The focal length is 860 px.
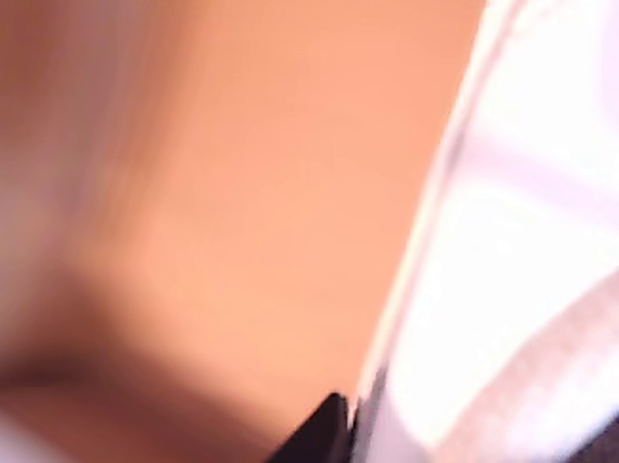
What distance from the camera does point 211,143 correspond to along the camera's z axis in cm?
33.6

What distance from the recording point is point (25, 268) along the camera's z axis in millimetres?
364

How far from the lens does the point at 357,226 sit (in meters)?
0.308

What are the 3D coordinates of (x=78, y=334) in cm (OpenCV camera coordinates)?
(-9.5, 4.3, 36.5)

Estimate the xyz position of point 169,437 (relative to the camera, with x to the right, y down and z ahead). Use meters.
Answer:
(-0.054, 0.080, 0.340)

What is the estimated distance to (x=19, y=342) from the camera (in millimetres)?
368

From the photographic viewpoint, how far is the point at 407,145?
11.77 inches

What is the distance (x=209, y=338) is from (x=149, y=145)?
0.081 meters

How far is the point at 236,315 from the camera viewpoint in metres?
0.330

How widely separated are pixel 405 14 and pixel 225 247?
0.110 meters

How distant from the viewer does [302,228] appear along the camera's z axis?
318mm

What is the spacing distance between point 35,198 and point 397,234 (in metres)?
0.154

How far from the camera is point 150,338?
0.348 metres

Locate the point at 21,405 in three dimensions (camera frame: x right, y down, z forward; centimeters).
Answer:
(-11.3, 6.9, 34.9)

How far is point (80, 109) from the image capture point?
356mm

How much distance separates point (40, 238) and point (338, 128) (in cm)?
13.8

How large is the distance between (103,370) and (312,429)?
0.259 meters

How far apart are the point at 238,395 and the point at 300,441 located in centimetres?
22.1
